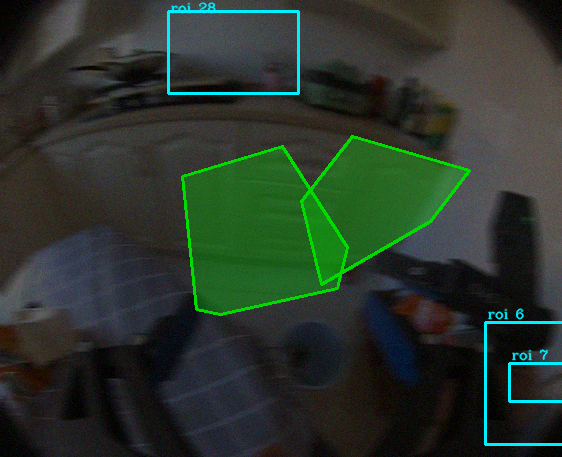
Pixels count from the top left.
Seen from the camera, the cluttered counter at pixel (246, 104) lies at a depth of 63 cm.
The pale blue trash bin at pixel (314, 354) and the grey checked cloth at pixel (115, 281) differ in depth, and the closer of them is the grey checked cloth.
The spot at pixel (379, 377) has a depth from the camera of 72 cm.
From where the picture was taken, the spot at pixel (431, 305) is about 67 cm away.
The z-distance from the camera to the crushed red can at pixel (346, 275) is 114 cm.
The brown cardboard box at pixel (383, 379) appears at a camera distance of 69 cm.
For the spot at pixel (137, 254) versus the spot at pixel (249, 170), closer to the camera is the spot at pixel (137, 254).
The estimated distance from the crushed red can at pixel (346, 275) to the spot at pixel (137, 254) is 106 cm.
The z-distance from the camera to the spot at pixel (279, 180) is 77 cm.
